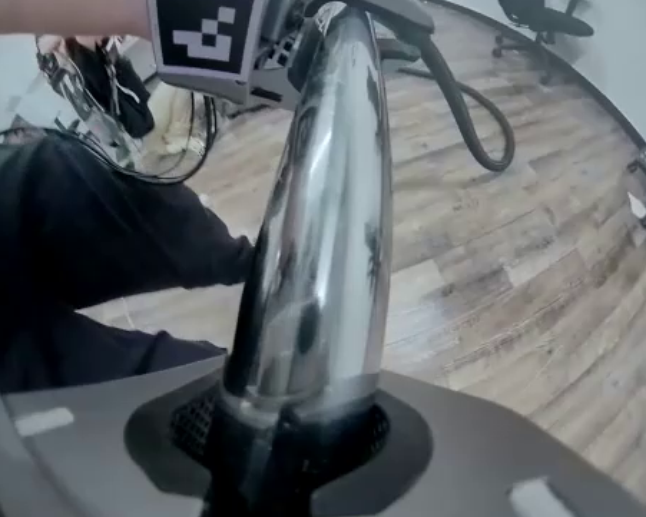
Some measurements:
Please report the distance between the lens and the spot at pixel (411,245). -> ~70.5 centimeters
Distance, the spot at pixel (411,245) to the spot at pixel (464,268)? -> ~18.4 centimeters
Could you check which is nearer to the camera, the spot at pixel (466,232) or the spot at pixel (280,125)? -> The spot at pixel (466,232)
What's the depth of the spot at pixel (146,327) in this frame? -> ~77.2 centimeters
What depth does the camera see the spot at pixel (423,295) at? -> ~65.0 centimeters
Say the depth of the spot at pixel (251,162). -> ~95.7 centimeters
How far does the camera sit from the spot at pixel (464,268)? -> ~65.1 centimeters
